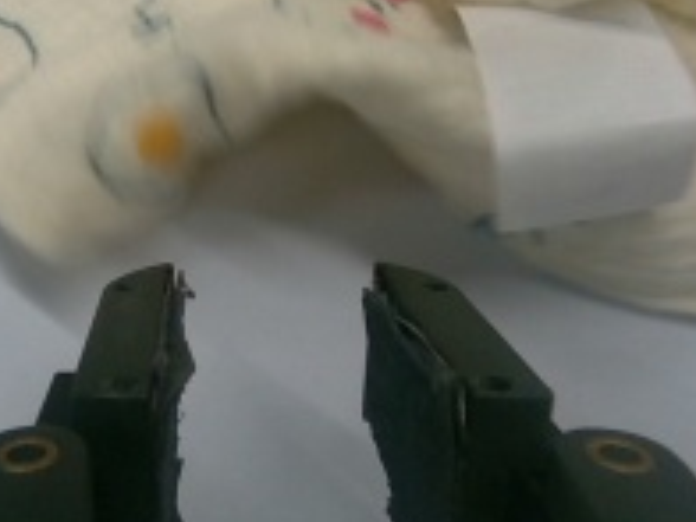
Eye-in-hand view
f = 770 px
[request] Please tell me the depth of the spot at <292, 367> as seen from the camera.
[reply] Approx. 0.15 meters.
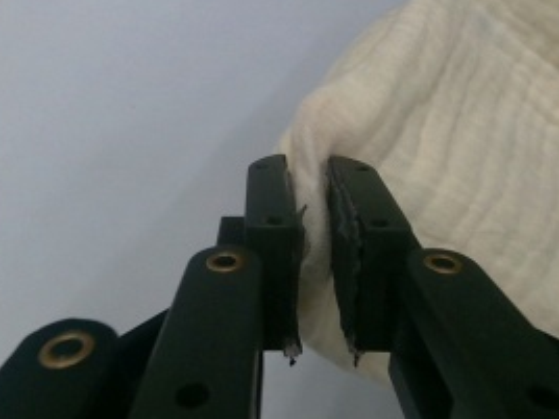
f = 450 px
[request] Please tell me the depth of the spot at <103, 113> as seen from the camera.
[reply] Approx. 0.24 meters.
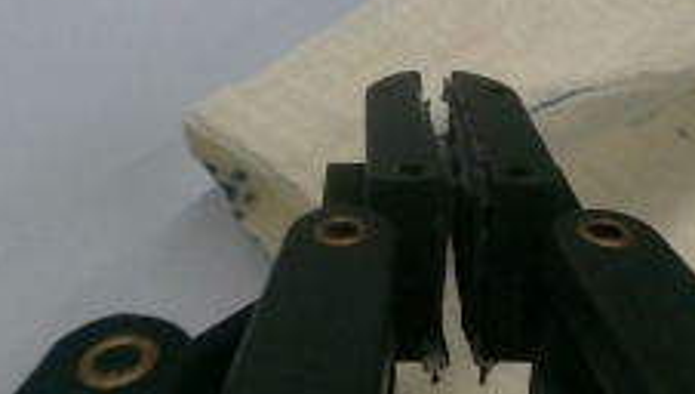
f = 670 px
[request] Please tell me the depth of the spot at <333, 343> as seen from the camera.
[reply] Approx. 0.06 meters.
